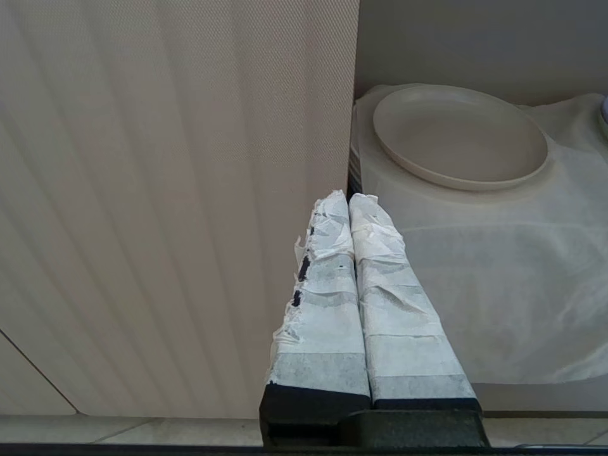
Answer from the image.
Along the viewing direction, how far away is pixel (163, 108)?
27.6 centimetres.
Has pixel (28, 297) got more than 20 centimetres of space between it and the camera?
Yes.
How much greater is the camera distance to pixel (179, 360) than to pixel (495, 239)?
11.8 centimetres.
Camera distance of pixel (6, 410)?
63.9 centimetres.
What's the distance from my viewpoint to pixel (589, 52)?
60.9 centimetres.
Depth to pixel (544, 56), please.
61.4 centimetres.
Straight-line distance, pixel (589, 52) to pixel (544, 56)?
6.6 centimetres.
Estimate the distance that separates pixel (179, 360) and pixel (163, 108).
34.8 centimetres.
